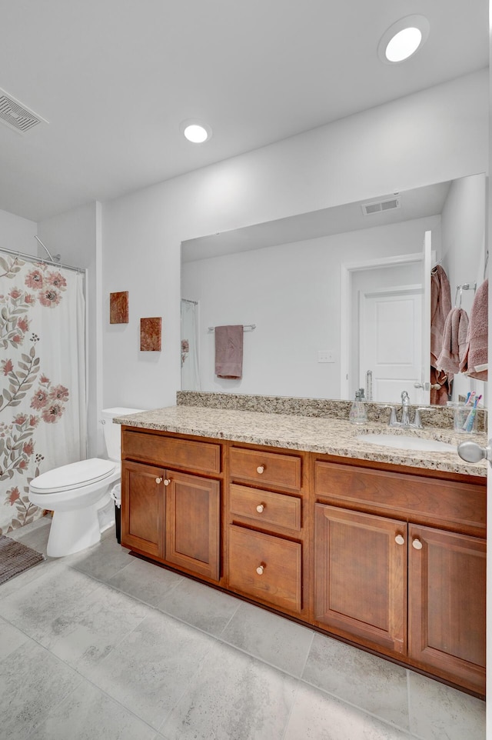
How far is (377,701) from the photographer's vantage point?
1110mm

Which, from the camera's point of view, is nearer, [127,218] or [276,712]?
[276,712]

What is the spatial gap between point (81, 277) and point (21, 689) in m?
2.53

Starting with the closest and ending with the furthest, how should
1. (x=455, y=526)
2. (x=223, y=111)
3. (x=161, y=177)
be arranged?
(x=455, y=526)
(x=223, y=111)
(x=161, y=177)

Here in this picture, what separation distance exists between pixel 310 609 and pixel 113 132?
2636mm

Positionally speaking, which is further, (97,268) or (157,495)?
(97,268)

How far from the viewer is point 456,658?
109 cm

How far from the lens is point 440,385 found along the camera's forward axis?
1.56 meters

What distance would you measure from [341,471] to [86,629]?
4.23 ft

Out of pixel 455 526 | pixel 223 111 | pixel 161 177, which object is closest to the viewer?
pixel 455 526

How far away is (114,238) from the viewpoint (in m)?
2.61

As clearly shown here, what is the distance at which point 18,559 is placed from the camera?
1.88 meters

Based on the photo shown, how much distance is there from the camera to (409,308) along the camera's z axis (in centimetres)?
161

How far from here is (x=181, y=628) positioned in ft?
4.63

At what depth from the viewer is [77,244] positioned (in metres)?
2.78

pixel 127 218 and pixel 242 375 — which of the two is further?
pixel 127 218

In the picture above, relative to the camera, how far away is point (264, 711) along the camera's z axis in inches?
42.7

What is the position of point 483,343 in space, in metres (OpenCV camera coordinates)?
(0.94, -0.11, 1.29)

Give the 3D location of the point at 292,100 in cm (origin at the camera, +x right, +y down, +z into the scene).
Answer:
(23, -136, 163)

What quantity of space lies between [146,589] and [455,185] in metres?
2.45

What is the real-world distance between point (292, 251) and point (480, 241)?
0.90 m

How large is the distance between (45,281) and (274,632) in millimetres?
2638

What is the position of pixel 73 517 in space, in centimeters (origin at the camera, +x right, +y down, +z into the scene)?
(-103, 88, 194)
